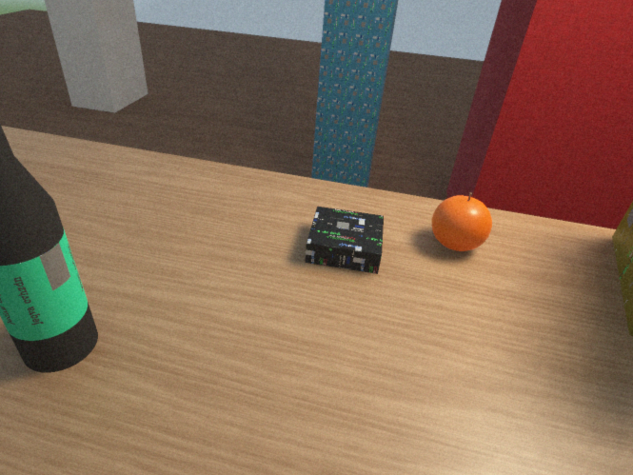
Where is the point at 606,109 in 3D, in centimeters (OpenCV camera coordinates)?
(82.4, -36.3, 124.7)

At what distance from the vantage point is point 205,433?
32.0cm

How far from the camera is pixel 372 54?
1.501m

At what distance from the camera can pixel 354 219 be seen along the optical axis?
51.4 cm

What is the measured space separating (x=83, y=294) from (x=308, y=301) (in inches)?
8.10

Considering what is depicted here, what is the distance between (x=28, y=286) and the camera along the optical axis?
0.298 metres

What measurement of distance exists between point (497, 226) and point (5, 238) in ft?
1.760

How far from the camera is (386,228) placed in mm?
554

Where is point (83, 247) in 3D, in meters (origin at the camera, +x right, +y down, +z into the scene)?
(-0.265, 0.011, 0.481)

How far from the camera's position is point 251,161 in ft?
7.384

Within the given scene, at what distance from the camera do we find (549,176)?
1.390 meters

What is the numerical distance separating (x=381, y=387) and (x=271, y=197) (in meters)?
0.316

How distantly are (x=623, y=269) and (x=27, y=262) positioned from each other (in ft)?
1.930

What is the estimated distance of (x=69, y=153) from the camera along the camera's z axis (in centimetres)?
65.8

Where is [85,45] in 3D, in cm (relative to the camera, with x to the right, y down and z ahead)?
(-133.5, -111.0, 243.1)

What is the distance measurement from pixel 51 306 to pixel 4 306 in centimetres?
3.0

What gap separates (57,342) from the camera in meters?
0.335
